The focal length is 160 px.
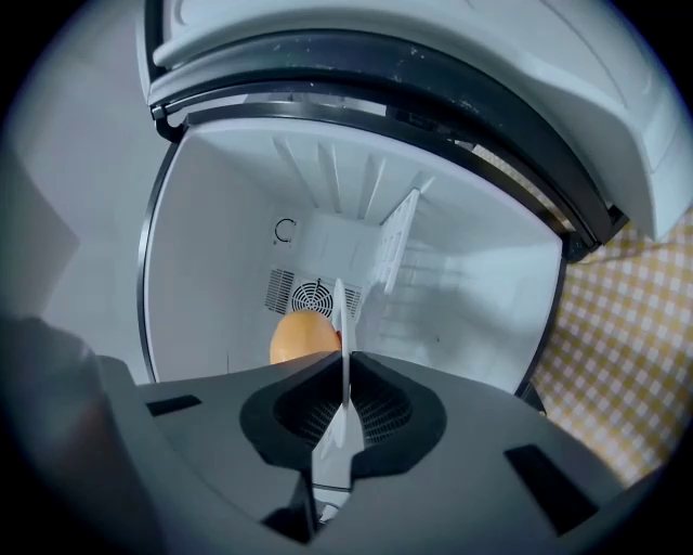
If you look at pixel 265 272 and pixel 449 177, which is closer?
pixel 449 177

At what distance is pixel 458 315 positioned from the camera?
25.5 centimetres

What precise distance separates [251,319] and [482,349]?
0.431 metres

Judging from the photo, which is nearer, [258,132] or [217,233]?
[258,132]

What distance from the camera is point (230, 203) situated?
0.190 meters

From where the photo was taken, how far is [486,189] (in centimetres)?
9.8

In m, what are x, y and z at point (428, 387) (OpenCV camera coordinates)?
(0.036, 0.051, 0.061)

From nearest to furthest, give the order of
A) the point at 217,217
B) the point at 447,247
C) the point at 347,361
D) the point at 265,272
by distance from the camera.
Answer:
the point at 347,361, the point at 217,217, the point at 447,247, the point at 265,272

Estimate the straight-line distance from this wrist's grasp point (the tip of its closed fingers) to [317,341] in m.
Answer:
0.020

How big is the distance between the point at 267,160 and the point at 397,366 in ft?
0.719

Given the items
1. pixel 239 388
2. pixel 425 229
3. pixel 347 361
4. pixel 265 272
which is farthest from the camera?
pixel 265 272

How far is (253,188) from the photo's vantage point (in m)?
0.221

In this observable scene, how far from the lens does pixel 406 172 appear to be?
11.7 cm

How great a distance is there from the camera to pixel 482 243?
0.195m

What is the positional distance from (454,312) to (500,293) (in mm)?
103

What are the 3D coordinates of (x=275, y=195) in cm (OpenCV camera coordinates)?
(-13.0, -14.2, 26.3)

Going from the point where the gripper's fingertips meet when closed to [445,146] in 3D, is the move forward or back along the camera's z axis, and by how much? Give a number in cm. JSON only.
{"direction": "back", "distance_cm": 2.1}

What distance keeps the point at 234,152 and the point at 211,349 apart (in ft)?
0.979

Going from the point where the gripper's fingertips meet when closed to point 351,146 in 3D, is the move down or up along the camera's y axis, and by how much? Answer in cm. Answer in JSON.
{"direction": "up", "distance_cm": 15.0}

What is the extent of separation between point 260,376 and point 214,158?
0.735 ft

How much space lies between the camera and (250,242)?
0.879 feet

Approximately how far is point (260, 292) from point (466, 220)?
14.71 inches

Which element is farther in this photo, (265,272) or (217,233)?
(265,272)

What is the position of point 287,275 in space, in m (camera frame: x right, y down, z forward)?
(-0.123, 0.002, 0.320)

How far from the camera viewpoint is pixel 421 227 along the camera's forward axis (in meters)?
0.226

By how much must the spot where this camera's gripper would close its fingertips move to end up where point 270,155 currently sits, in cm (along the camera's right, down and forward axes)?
(-7.2, -17.4, 2.9)

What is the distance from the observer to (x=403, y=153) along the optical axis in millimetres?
98
